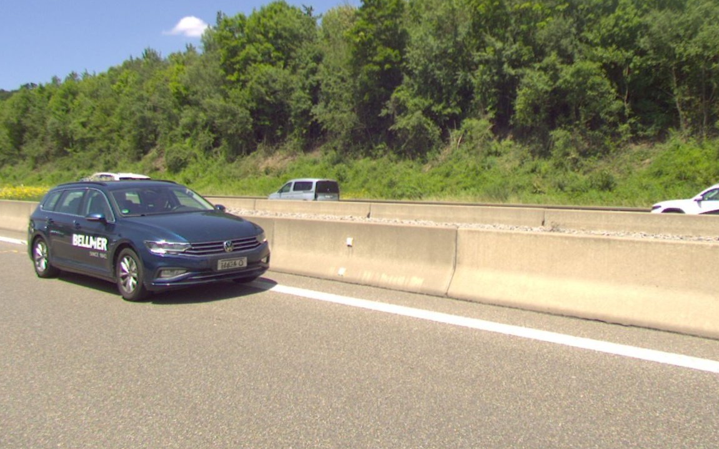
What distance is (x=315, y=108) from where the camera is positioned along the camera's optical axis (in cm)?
5235

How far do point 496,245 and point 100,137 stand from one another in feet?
260

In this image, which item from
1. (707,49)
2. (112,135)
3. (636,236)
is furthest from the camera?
(112,135)

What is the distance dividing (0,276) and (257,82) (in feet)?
160

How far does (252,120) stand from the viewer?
6194 cm

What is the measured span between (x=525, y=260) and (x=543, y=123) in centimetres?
3549

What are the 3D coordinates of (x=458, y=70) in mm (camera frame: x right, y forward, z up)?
(7480, 46149, 11291)

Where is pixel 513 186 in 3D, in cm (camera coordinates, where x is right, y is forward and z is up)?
(910, 3653, 218)

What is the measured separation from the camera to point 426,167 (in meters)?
44.0

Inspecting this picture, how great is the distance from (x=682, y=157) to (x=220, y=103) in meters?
42.2

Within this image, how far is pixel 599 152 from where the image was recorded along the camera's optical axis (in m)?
36.0

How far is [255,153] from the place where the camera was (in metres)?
59.9

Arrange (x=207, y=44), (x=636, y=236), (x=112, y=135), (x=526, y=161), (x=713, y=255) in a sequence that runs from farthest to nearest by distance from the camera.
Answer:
(x=112, y=135), (x=207, y=44), (x=526, y=161), (x=636, y=236), (x=713, y=255)

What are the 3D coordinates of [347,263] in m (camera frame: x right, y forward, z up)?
(-0.17, 8.70, -0.51)

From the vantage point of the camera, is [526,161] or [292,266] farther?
[526,161]

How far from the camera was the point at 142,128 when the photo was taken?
7410cm

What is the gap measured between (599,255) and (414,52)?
39758mm

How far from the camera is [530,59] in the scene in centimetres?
4006

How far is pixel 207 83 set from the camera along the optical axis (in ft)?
209

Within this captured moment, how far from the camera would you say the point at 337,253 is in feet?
29.3

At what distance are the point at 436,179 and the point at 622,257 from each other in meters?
35.3

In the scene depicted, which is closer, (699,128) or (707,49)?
(707,49)

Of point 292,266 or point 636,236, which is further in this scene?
point 292,266
